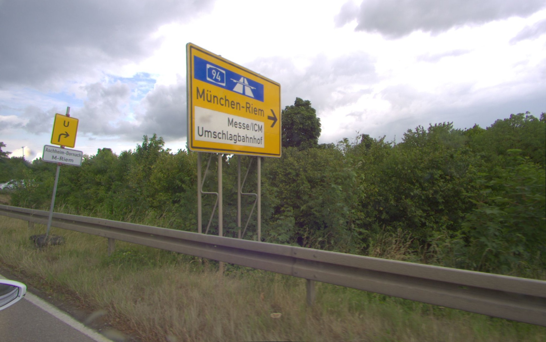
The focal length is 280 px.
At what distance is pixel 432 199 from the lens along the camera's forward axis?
1136cm

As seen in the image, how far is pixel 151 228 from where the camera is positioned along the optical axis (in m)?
7.48

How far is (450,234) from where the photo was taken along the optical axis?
33.6ft

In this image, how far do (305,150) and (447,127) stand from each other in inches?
1359

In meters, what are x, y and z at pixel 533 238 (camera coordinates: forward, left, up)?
(3.56, -3.32, -0.77)

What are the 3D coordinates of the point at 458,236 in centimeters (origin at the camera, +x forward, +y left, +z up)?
(1069, -708, -221)

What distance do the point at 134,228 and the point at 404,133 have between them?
47784 millimetres

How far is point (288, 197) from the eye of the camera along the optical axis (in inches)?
556

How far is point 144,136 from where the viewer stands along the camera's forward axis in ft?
76.4

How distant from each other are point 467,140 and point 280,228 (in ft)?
139

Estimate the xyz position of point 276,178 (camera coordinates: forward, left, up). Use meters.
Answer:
(17.70, -0.19, -0.14)

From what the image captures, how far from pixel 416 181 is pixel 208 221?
30.2 ft

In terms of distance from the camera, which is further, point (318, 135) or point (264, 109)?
point (318, 135)

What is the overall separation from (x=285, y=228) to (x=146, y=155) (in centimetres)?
1413

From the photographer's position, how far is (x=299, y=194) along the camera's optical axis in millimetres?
13671

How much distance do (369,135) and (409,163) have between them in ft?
56.2

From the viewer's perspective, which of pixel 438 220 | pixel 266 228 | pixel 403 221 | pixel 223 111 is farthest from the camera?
pixel 266 228

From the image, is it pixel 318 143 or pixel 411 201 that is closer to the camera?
pixel 411 201

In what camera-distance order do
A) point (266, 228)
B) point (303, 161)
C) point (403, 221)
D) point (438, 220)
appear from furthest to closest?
point (303, 161)
point (266, 228)
point (403, 221)
point (438, 220)

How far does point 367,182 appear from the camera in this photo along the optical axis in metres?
13.1

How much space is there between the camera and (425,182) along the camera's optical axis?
11449mm

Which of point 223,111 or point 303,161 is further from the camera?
point 303,161

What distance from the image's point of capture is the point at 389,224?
1246 cm
